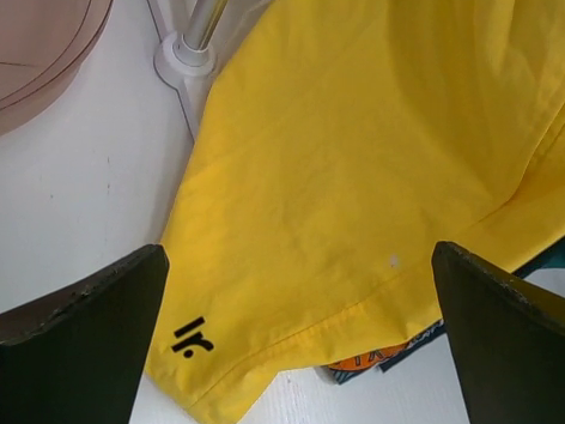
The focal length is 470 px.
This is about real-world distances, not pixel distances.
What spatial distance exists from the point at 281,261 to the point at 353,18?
0.656 feet

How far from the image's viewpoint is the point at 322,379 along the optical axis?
16.17 inches

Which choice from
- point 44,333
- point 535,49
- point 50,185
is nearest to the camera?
point 44,333

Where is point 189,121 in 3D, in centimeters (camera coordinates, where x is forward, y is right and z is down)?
(42.8, -8.6, -8.3)

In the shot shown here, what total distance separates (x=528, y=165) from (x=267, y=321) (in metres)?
0.212

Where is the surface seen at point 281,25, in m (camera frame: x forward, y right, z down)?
(0.376, -0.001, -0.153)

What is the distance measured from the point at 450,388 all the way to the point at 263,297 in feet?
0.787

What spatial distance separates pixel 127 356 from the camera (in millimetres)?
118

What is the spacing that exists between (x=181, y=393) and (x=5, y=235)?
0.172 metres

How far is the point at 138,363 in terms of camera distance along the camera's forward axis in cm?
12.6

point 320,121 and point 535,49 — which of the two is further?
point 320,121

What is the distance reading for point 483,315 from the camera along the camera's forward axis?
107mm

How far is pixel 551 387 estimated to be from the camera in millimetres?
78

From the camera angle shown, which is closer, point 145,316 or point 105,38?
point 145,316

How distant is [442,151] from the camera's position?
31.8 cm

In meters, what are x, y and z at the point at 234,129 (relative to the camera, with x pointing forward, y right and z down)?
(0.391, -0.041, -0.069)

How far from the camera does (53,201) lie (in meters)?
0.364

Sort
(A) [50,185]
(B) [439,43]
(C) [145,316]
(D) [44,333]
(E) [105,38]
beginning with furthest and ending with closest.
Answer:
(E) [105,38], (A) [50,185], (B) [439,43], (C) [145,316], (D) [44,333]

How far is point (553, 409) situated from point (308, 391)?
13.70 inches

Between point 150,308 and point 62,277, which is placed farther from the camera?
point 62,277

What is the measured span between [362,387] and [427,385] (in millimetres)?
80

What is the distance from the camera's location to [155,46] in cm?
44.4

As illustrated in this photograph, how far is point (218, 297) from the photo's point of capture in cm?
36.8
